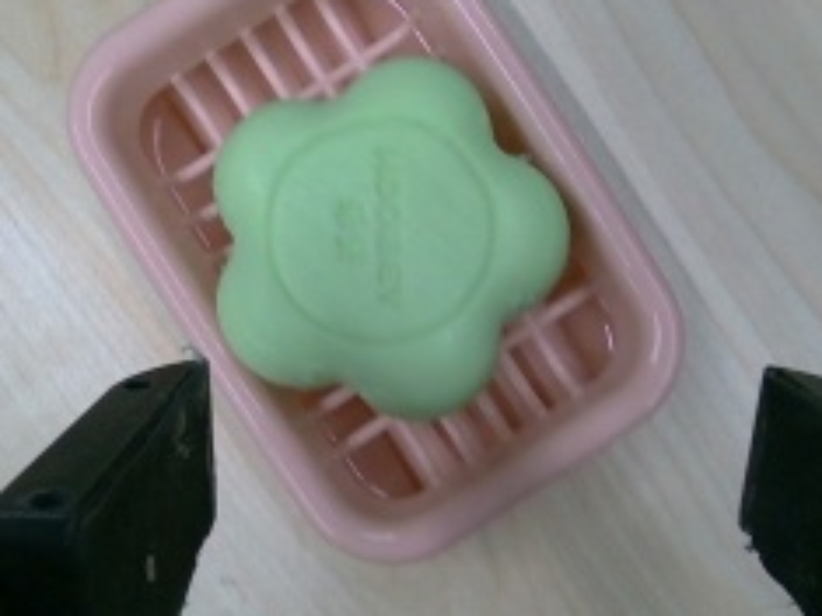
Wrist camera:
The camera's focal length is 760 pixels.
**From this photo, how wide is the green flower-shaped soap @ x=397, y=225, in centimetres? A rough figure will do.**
I'd put it at 6 cm.

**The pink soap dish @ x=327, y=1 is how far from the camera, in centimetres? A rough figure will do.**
Looks like 16 cm.

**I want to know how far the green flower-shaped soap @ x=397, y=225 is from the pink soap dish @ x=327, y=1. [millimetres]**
About 66 mm.

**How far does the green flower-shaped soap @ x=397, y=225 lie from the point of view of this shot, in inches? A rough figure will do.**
Looks like 5 in.

